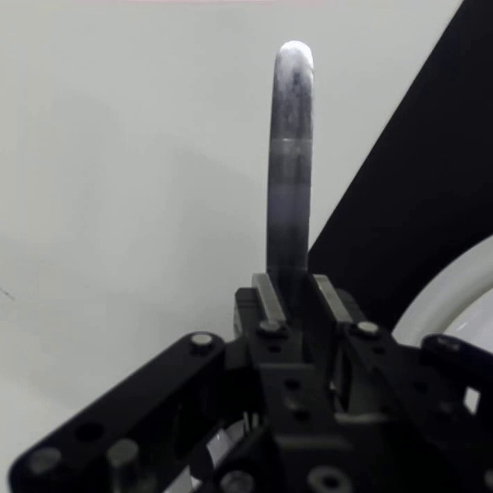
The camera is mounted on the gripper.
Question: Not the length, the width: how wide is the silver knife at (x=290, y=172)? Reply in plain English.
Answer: 1.5 cm or so.

